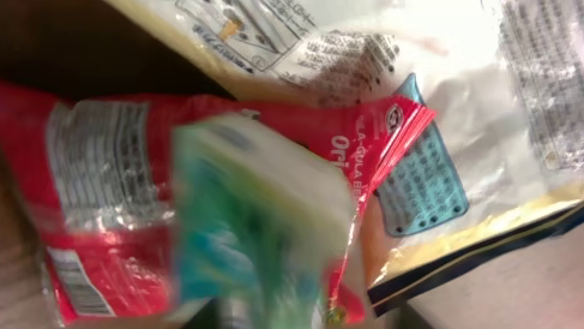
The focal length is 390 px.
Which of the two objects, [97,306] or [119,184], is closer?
[119,184]

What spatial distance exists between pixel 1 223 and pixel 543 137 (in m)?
0.22

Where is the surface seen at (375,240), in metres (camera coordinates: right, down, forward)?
(0.035, 0.032, 0.159)

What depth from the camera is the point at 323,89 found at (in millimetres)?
122

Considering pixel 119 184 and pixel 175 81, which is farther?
pixel 175 81

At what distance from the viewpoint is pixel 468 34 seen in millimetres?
111

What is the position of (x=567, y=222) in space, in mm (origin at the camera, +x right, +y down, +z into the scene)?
(110, 23, 149)

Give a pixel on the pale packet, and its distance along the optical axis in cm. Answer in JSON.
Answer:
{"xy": [407, 30], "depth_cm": 10.9}

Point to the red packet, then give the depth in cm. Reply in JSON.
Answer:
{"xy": [94, 174], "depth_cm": 12.7}

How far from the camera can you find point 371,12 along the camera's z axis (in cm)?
10.6

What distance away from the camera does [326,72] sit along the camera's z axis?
0.387ft

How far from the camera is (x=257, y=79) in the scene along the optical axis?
121 mm

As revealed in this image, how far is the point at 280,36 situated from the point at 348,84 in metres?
0.03

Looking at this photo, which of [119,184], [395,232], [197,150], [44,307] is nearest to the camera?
[197,150]

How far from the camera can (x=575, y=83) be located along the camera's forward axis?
12.4 cm

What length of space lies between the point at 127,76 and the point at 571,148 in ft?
0.54

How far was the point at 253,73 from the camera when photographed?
119mm

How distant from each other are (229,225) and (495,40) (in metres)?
0.09

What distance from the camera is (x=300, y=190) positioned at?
9.2cm
